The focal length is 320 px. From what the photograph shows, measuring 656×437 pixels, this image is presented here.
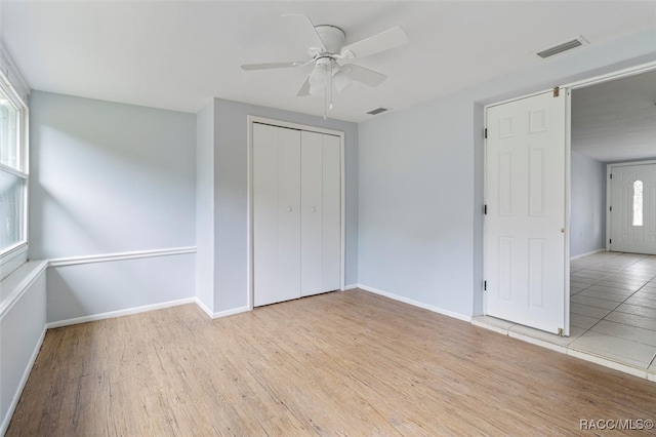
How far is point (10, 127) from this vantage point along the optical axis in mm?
2838

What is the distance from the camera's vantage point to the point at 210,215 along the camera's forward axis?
361 cm

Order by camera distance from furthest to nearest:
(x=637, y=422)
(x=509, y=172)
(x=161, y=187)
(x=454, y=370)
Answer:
1. (x=161, y=187)
2. (x=509, y=172)
3. (x=454, y=370)
4. (x=637, y=422)

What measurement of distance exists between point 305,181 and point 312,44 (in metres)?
2.07

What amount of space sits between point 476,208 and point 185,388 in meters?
3.06

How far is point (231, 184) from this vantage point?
3.64 meters

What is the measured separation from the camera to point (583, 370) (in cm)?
237

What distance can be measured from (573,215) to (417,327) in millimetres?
5812

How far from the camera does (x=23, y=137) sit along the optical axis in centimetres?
309

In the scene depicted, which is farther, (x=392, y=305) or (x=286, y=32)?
(x=392, y=305)

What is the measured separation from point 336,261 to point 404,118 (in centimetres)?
214

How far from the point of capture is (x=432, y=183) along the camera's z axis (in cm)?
371

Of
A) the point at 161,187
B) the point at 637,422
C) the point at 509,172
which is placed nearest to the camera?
the point at 637,422

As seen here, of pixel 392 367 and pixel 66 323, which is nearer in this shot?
pixel 392 367

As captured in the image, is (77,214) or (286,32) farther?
(77,214)

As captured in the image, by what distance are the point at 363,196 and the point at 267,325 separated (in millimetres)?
2313

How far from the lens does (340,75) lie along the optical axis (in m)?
2.34

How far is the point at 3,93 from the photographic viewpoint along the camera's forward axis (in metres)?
2.54

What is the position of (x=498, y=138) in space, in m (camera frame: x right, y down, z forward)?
(1.75, -0.81, 3.25)

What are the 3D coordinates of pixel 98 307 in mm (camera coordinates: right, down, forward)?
(-2549, 986, 3529)

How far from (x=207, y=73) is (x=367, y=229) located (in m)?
2.84

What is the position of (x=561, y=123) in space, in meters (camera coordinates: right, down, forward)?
(2.06, -0.84, 2.81)

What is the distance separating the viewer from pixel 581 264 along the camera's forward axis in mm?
6449
